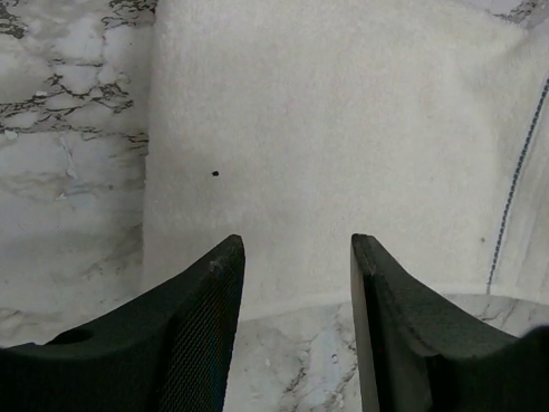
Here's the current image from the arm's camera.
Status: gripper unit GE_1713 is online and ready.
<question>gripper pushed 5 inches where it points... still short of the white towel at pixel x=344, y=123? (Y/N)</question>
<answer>N</answer>
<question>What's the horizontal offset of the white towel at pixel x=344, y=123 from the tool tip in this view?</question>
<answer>0.8 inches to the right</answer>
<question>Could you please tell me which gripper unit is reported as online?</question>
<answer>GE_1713</answer>
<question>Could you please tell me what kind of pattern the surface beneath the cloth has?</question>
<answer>A marble-like pattern with dark veins</answer>
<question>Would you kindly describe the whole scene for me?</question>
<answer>A pale cloth lies spread out on a light surface, with a dark line of stitching near its right edge and a small dark speck on it. Two dark gripper fingers reach in from the bottom of the view, and nothing is held between them.</answer>
